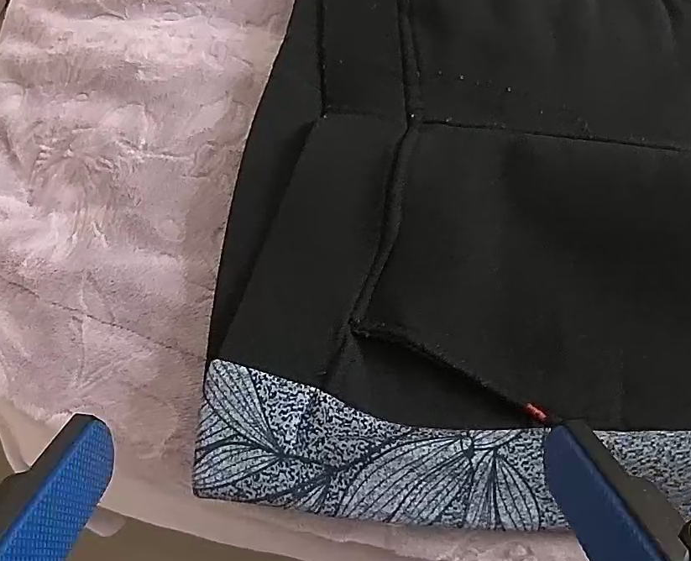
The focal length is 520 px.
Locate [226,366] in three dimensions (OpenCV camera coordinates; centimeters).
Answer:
(-4.4, 3.2, 18.7)

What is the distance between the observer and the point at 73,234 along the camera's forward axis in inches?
8.89

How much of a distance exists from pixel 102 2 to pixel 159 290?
0.643ft

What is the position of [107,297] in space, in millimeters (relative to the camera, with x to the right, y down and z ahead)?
(-107, 8, 216)

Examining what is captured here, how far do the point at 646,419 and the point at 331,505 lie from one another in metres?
0.131

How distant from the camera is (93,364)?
0.685 ft

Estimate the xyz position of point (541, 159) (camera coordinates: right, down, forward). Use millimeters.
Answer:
(85, -52, 209)

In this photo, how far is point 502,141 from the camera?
0.215 meters

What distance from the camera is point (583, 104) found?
233mm

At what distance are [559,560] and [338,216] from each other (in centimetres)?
17.4

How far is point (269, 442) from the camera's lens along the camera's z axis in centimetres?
18.0

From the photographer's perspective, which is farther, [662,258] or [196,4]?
[196,4]

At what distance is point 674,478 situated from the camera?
174mm

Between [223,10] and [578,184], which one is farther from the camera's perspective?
[223,10]

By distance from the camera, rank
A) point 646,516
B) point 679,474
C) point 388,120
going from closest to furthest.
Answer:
1. point 646,516
2. point 679,474
3. point 388,120

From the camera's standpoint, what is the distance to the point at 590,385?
0.622 ft

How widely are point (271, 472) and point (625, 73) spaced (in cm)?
26.1

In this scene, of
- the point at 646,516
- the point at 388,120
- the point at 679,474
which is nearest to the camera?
the point at 646,516

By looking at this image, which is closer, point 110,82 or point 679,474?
point 679,474

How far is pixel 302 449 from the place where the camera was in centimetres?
18.1

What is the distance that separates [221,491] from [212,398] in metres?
0.035

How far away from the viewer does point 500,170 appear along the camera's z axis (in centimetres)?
21.2

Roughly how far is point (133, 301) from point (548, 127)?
0.207 m
